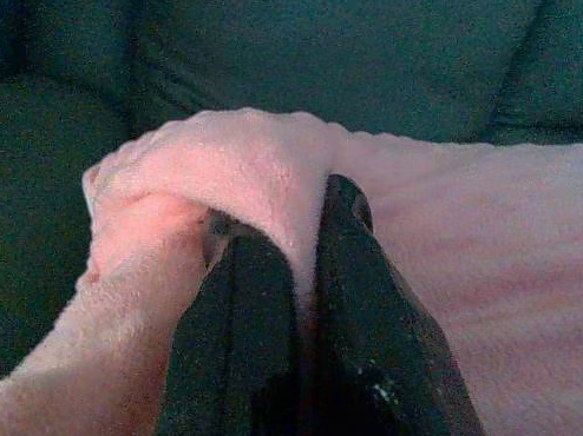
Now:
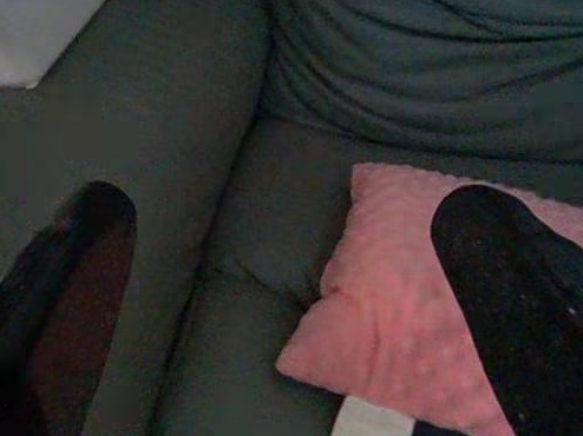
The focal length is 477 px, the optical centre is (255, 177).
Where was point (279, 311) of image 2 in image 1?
out of view
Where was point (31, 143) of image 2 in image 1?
out of view
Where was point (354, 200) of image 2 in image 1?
hidden
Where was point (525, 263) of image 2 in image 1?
on the gripper
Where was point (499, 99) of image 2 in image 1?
hidden
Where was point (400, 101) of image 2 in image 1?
hidden
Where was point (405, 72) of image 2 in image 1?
hidden
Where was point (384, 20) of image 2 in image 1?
hidden
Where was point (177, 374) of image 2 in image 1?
out of view
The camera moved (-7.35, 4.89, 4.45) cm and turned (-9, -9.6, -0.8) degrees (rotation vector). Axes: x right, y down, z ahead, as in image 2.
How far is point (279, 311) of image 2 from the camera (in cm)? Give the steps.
In image 1: out of view, so can't triangulate
Depth ≈ 40.3 cm
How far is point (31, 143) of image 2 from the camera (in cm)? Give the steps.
In image 1: out of view, so can't triangulate
Depth ≈ 34.0 cm
